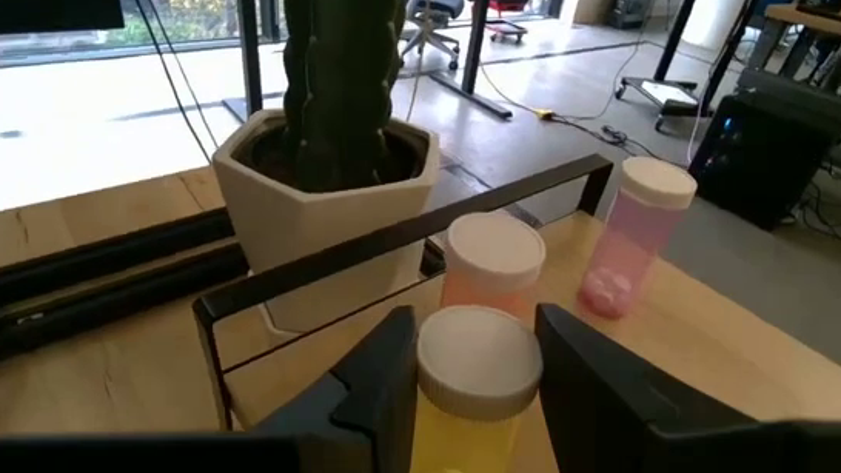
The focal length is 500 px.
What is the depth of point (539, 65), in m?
3.866
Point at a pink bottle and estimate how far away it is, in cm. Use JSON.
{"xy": [653, 201], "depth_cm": 17.2}
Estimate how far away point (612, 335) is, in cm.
19.8
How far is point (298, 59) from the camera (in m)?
0.280
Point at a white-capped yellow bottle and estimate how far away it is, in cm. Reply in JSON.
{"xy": [478, 347], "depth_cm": 9.6}
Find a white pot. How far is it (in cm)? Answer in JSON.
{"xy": [293, 222], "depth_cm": 26.9}
